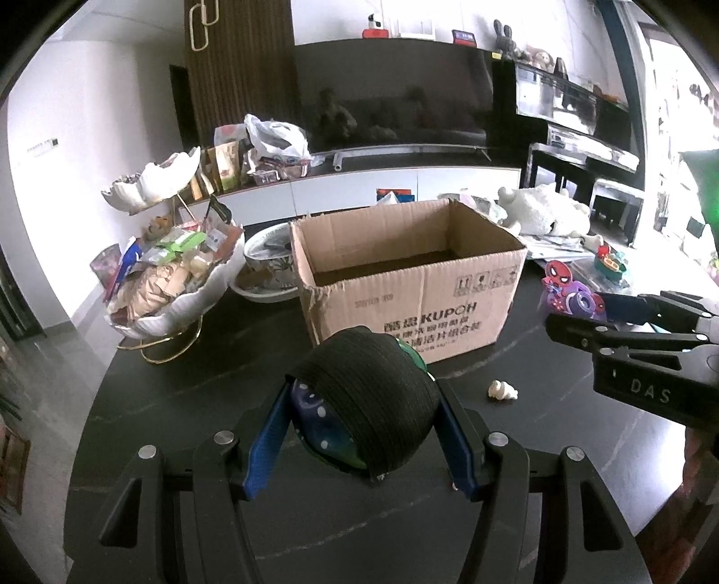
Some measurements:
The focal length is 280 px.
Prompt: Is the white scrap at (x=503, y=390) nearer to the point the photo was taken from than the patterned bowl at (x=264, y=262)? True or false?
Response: true

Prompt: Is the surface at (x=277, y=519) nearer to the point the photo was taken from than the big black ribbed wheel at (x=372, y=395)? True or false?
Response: false

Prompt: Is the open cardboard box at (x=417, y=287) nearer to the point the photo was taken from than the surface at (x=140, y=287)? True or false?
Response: true

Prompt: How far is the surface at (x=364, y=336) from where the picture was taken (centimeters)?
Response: About 10.5 cm.

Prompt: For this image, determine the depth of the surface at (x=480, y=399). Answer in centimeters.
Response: That's 28.9 cm.

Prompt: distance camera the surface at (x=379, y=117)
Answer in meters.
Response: It's roughly 1.307 m from the lens.

